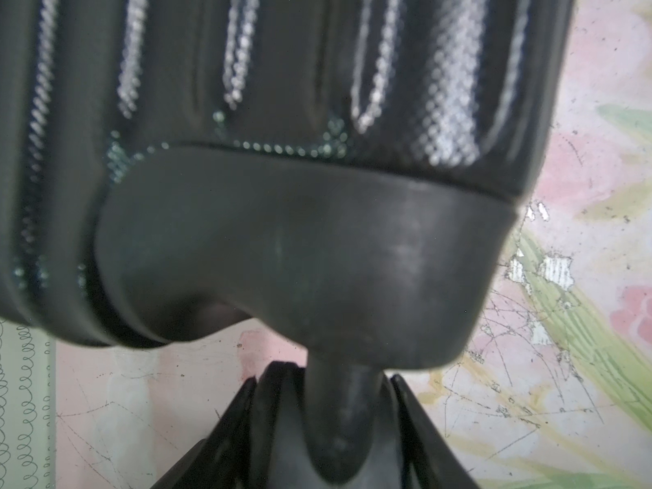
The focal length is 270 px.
Q1. How far back from the lens is the point at <610, 20>?
a: 737 mm
b: 398 mm
c: 215 mm
A1. c

Q2. distance from camera to the point at <436, 384>?
a: 262 mm
b: 164 mm
A2. a

Q3. How far does the point at <161, 448> lie from the point of view of this shot?
a: 186 mm
b: 344 mm
c: 637 mm
d: 1179 mm
A3. b

Q4. What's the distance to the point at <613, 148> from the camera position?
a: 220 mm
b: 377 mm
c: 128 mm
A4. a

Q5. Could you estimate how far the point at <583, 55> is from the camera?
a: 221 mm
b: 102 mm
A5. a

Q6. Find the distance between the point at <562, 302> and the camera.
a: 234 mm
b: 367 mm
c: 150 mm
A6. a

Q7. Depth reading at the point at <574, 378>?
a: 236 mm
b: 331 mm
A7. a

